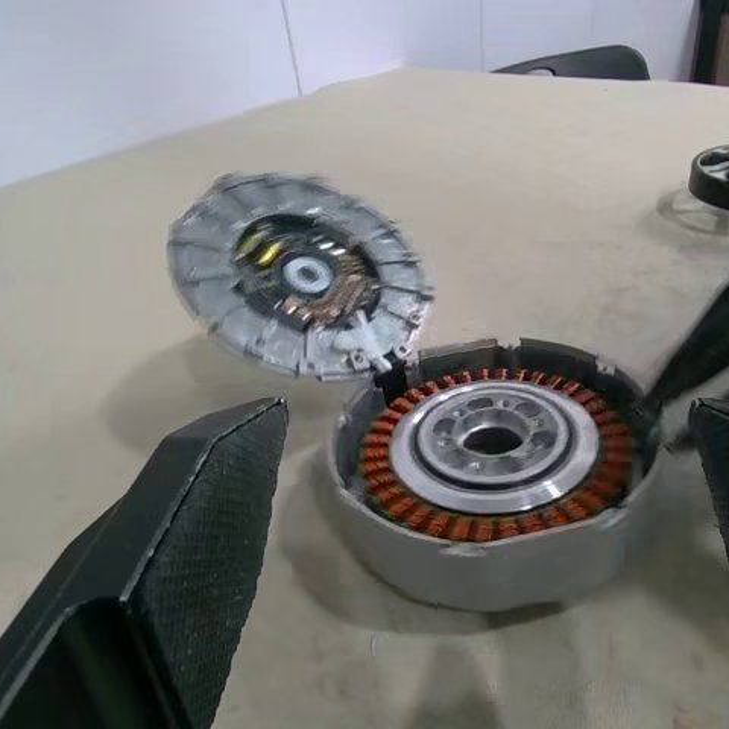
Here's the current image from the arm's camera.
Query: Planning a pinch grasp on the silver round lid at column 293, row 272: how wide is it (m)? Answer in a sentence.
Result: The silver round lid at column 293, row 272 is approximately 0.079 metres in width.
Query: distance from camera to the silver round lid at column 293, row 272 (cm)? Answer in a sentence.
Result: Relative to the camera, the silver round lid at column 293, row 272 sits at a depth of 18.6 centimetres.
